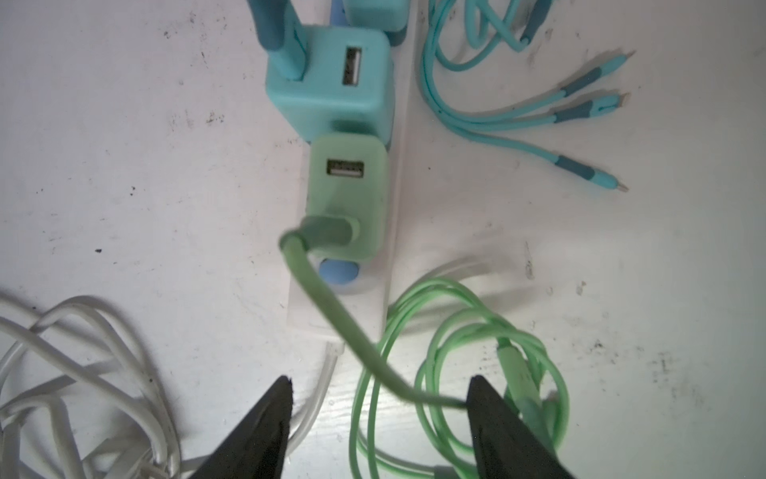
Input: To land on the white power strip at pixel (x=306, y=319), should the green charger at pixel (x=347, y=194) move up or down on screen?
Output: Down
Input: Toward the blue charger at pixel (x=331, y=83) in the image: is the green charger at pixel (x=347, y=194) moved up or down?
Output: Up
Input: Name the horizontal side of the white power strip at pixel (x=306, y=319), as seen in the picture, where the gripper is.
Output: Right
Input: In the photo, do the fingertips sit to the right or to the left of the blue charger at pixel (x=331, y=83)?
Output: Right
Input: The white power strip at pixel (x=306, y=319) is the target. Does the green charger at pixel (x=347, y=194) need to go farther from the camera or closer to it to reach it? Answer with one word.
Output: Farther
Input: Does a forward translation of 9 centimetres carry the gripper's fingertips past the point level with the blue charger at pixel (x=331, y=83)?
Output: Yes
